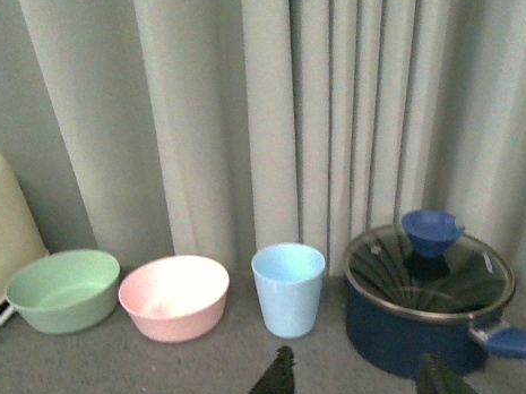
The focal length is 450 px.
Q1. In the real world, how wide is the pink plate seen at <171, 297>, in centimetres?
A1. approx. 11.1 cm

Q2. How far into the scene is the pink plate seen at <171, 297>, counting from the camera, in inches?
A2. approx. 21.2 in

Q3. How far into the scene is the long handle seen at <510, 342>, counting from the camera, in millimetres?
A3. approx. 363 mm

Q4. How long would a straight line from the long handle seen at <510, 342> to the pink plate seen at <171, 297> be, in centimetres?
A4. approx. 37.3 cm

